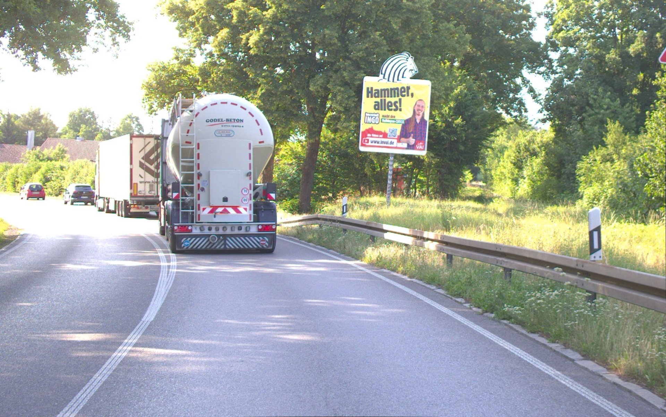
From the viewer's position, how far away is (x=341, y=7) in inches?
1773

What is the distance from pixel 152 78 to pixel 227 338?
124 ft

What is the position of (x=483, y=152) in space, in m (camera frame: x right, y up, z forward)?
(8.31, 2.79, 64.80)

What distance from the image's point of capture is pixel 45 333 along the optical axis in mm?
12681

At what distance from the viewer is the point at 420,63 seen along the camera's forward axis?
4389 cm

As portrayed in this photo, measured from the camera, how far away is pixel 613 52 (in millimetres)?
67849

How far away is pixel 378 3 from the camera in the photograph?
149 feet

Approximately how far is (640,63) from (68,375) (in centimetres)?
6137

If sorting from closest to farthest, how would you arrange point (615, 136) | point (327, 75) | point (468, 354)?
point (468, 354) < point (327, 75) < point (615, 136)

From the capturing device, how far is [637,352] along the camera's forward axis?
32.4ft

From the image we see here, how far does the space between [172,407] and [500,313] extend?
682 centimetres

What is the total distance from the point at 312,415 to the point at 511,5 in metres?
67.8

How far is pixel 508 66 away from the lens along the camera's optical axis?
7366cm

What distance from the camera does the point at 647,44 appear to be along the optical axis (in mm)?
65900

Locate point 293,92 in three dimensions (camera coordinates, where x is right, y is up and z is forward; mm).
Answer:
(-1453, 4286, 46156)

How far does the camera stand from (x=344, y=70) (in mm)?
45425

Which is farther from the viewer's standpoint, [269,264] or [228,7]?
[228,7]

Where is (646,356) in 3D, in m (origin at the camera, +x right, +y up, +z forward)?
(2.63, -1.25, 9.90)

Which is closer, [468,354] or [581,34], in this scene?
[468,354]

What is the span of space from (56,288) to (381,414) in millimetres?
10922

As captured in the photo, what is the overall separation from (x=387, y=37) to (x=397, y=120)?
3.29 metres

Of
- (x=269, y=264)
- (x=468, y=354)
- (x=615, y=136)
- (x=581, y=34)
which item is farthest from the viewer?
(x=581, y=34)
